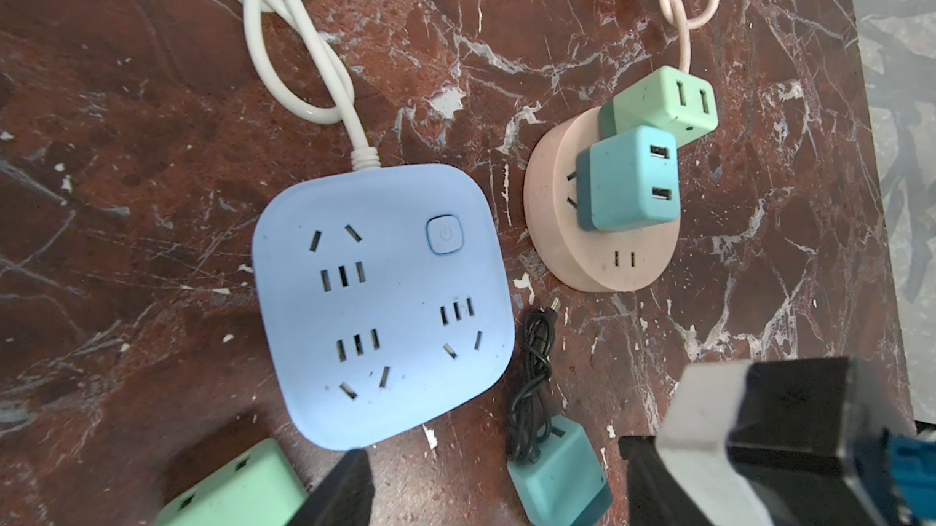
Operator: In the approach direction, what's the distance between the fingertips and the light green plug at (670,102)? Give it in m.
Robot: 0.137 meters
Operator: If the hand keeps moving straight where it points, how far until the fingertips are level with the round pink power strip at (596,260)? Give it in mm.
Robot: 133 millimeters
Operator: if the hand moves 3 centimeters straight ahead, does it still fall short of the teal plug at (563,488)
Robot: Yes
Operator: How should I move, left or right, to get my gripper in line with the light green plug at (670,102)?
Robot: Right
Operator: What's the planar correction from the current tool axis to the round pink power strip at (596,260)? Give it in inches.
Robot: Right by 2.1 inches and down by 0.9 inches
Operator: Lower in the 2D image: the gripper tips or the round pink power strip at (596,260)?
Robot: The gripper tips
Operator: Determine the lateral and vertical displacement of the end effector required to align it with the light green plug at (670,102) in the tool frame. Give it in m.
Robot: Right by 0.081 meters and up by 0.054 meters
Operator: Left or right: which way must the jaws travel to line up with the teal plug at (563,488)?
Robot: Right
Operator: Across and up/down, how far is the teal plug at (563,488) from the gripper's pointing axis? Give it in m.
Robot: Right by 0.032 meters and down by 0.106 meters
